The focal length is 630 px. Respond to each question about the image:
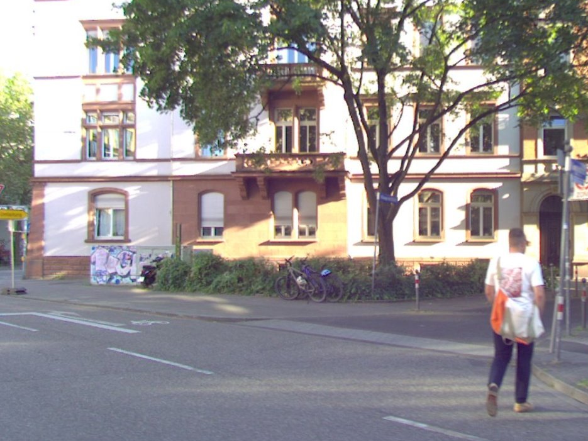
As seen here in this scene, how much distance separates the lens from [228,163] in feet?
99.4

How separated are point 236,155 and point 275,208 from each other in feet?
16.3

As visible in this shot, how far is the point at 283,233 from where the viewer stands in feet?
97.9

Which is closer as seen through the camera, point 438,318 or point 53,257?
point 438,318

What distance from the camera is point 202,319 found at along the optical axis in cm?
1496

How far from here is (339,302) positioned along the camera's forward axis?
16990 mm

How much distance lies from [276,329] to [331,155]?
12.6 m

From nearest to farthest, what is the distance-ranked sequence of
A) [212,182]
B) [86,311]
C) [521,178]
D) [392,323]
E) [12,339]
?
[12,339] < [392,323] < [86,311] < [521,178] < [212,182]

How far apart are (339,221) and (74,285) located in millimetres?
12022

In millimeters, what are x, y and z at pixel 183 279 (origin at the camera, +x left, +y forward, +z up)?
(3849, 22656, -2019)

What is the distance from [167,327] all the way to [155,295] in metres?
8.92

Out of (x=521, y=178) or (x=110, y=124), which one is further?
(x=110, y=124)

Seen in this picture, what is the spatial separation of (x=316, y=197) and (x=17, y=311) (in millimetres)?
14884

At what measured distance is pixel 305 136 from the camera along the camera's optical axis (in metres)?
35.4

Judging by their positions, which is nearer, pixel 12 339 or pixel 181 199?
pixel 12 339

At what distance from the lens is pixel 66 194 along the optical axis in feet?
105

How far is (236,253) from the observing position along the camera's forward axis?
3000cm

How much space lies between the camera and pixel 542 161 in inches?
1074

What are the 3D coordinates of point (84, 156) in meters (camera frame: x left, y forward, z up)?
(10.15, 32.18, 3.02)

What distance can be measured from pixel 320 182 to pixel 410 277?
315 inches

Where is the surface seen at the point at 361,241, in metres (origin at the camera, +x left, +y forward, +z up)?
(-3.19, 28.90, -0.93)

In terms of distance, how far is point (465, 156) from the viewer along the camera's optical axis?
28.1 metres

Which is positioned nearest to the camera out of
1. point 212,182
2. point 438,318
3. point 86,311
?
point 438,318
